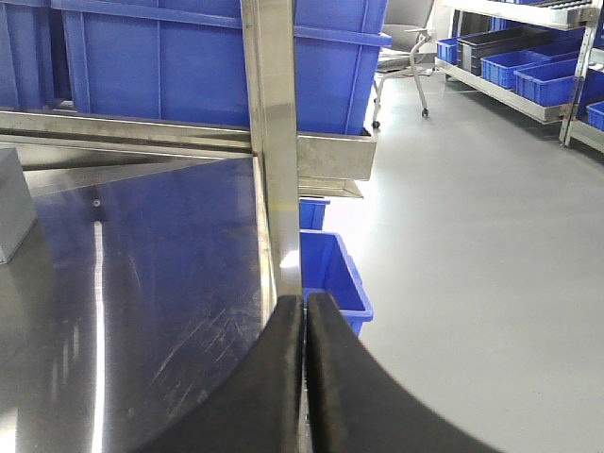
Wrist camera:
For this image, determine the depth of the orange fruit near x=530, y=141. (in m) Orange fruit not visible
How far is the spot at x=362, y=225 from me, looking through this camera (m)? 2.03
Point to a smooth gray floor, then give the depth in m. x=472, y=237, 1.92m
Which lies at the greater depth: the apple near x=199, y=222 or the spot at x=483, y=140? Apple not found
